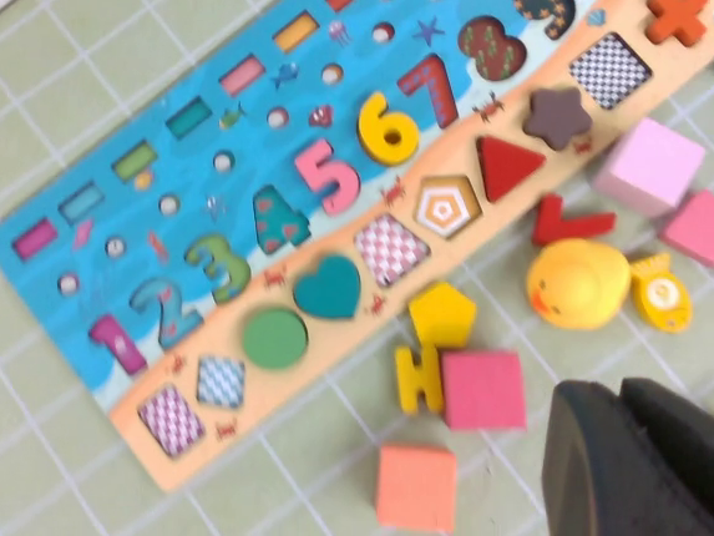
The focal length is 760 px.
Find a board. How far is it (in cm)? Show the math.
Pixel: (193, 187)
Edges: (275, 5), (470, 254)
Apparent size = √((470 - 275)² + (254 - 5)²) = 316 px
Physical size ≈ 18.9 cm
Distance from the camera = focal length · physical size / apparent size = 760 · 18.9 / 316 = 45.5 cm
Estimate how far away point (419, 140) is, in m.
0.434
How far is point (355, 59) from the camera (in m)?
0.447
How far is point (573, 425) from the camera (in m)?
0.102
